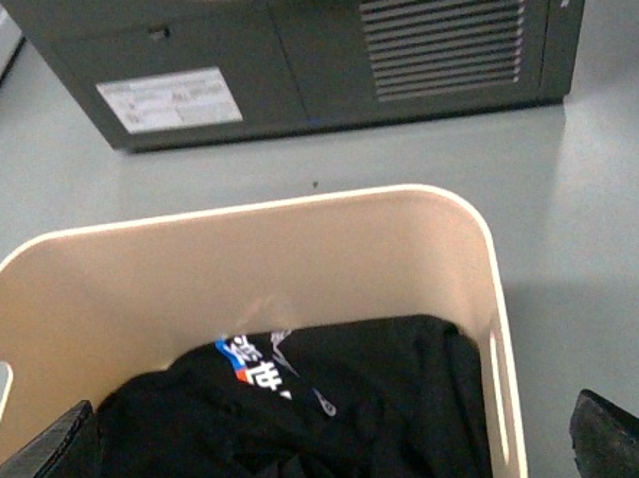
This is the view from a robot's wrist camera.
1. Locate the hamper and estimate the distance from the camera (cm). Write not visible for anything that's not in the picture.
x=331, y=412, 46.9 cm
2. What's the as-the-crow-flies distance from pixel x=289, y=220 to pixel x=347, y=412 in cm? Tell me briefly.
Roughly 18.2 cm in a straight line.
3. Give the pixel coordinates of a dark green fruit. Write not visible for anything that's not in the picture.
not visible
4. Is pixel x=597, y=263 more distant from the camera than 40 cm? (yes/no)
Yes
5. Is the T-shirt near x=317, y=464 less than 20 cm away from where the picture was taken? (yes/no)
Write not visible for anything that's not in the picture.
No
